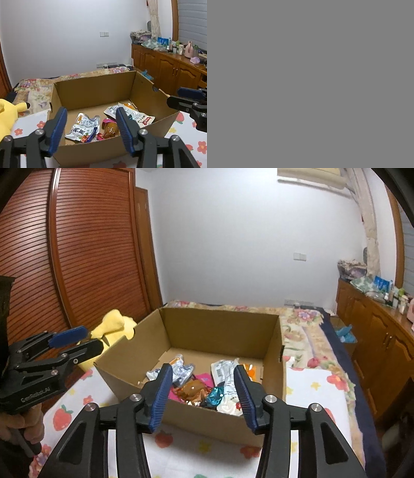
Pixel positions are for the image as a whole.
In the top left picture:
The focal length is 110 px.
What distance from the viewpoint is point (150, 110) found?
346 mm

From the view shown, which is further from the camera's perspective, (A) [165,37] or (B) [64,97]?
(A) [165,37]

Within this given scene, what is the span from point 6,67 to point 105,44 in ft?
6.514

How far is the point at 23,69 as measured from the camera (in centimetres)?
173.1

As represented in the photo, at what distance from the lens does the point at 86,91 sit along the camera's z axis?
397mm

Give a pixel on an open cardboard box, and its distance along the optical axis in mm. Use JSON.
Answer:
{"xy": [92, 91], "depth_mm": 403}

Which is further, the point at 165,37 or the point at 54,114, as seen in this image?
the point at 165,37

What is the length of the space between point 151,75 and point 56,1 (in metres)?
2.050

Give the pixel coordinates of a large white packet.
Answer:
(132, 114)

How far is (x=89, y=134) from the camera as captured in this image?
300mm

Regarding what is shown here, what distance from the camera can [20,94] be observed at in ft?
2.931

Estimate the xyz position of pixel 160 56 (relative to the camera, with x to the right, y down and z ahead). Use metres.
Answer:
(0.863, -0.393, 1.530)

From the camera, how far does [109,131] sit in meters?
0.295

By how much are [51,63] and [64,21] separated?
0.774m

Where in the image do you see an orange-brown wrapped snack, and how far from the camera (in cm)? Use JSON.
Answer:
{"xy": [110, 129], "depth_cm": 30.0}

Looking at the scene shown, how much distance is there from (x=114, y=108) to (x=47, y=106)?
67.6 centimetres

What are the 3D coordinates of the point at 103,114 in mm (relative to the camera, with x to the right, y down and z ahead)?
(1, 110, 395)

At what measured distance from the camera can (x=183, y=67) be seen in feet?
3.810

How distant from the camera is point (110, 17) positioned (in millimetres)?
1845

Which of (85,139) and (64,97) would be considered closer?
(85,139)
